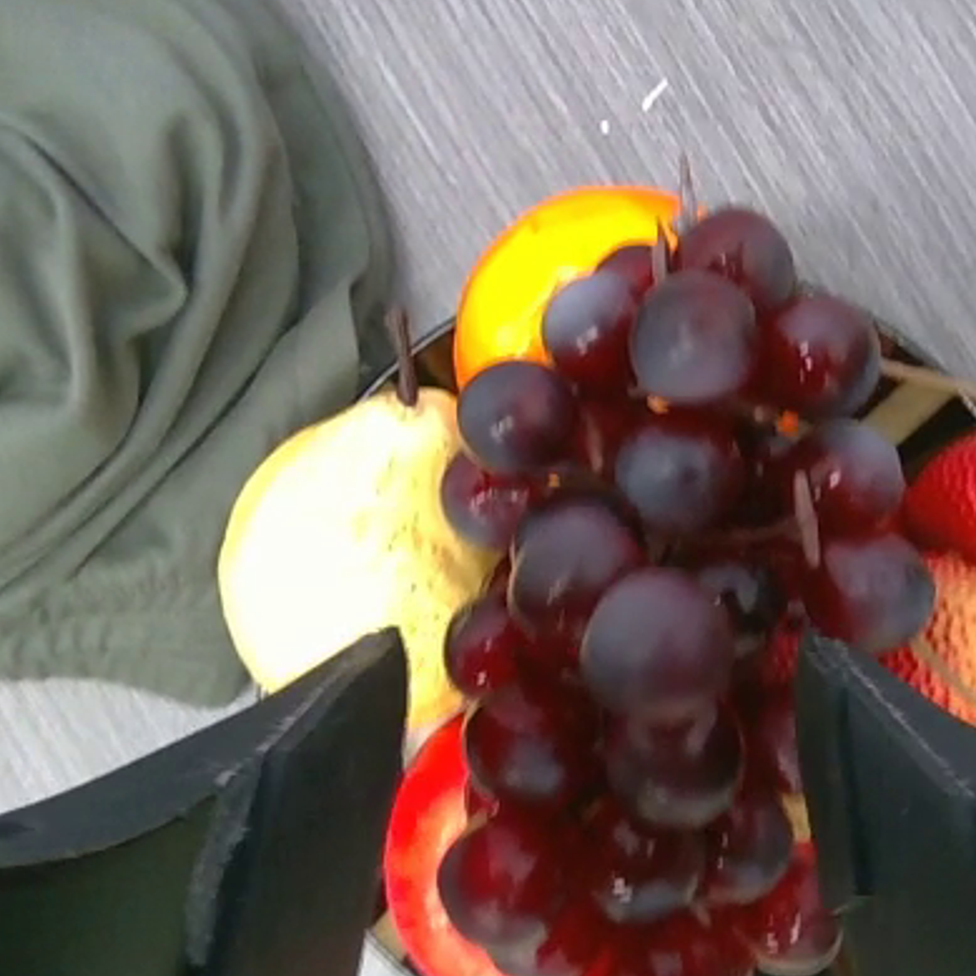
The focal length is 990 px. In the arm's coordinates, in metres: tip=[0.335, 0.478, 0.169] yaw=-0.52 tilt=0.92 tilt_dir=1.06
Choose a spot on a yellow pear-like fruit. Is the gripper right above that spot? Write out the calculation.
Yellow pear-like fruit: pixel (327, 548)
Going straight down, the gripper lands at: (602, 664)
Offset right in the picture: about -0.061 m
Offset up in the picture: about 0.020 m
Picture right, in the arm's axes = (cos(yaw), sin(yaw)) = (cos(-0.52), sin(-0.52)) = (0.868, -0.497)
Picture up, in the arm's axes = (-sin(yaw), cos(yaw)) = (0.497, 0.868)
Move = offset right * picture right + offset up * picture up = -0.061 * (0.868, -0.497) + 0.020 * (0.497, 0.868) = (-0.043, 0.048) m
Goal = tip + move = (0.335, 0.478) + (-0.043, 0.048) = (0.292, 0.526) m
Length of the move = sqrt((-0.043)^2 + 0.048^2) = 0.064 m
Lined up (within 0.02 m)? 0.064 >= 0.02, so no
